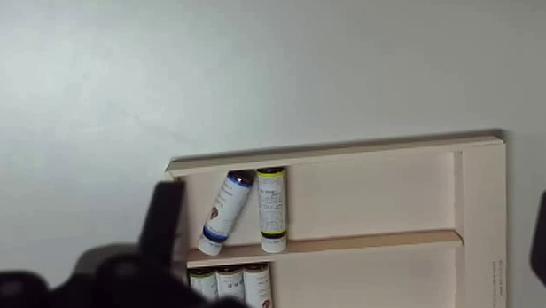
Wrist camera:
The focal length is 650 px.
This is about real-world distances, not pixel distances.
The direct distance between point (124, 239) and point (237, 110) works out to 6.3 inches.
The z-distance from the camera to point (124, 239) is 23.2 inches.
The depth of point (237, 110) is 22.0 inches.
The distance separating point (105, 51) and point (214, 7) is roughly 3.9 inches.
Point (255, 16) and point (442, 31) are 6.1 inches apart.
